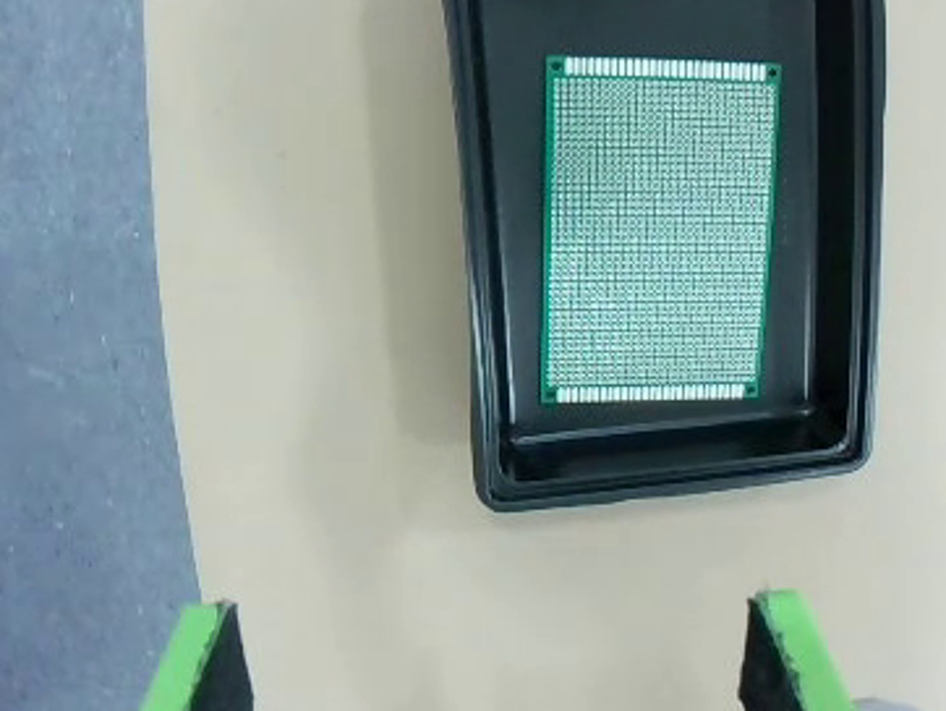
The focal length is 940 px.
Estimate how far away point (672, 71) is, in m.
0.299
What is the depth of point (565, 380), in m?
0.329
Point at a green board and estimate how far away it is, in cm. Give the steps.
Position in the image: (659, 145)
Endpoints: (657, 400), (664, 61)
Size in the image = √((664 - 657)² + (400 - 61)²) = 339 px
Physical size ≈ 11.8 cm
Depth = focal length · physical size / size in the image = 940 · 11.8 / 339 = 32.7 cm
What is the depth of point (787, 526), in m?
0.355
